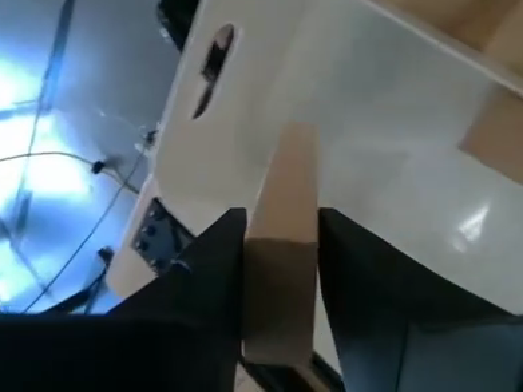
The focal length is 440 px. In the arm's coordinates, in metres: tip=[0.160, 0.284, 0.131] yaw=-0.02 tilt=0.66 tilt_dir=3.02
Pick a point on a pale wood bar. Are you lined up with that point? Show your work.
Pale wood bar: pixel (282, 238)
Going straight down, the gripper lands at: (439, 129)
Error right in the picture: about 0.011 m (measured parallel to the ground, though from here the point appears left of the landing spot)
Error up in the picture: about 0.009 m (measured parallel to the ground, though from here the point appears below the landing spot)
Picture right, in the arm's axes = (cos(yaw), sin(yaw)) = (cos(-0.02), sin(-0.02)) = (1.000, -0.020)
Picture up, in the arm's axes = (-sin(yaw), cos(yaw)) = (0.020, 1.000)
Move = error right * picture right + error up * picture up = 0.011 * (1.000, -0.020) + 0.009 * (0.020, 1.000) = (0.011, 0.009) m
Target = tip + move = (0.160, 0.284) + (0.011, 0.009) = (0.171, 0.293) m
Length of the move = sqrt(0.011^2 + 0.009^2) = 0.014 m
Lined up (within 0.02 m)? 0.014 < 0.02, so yes
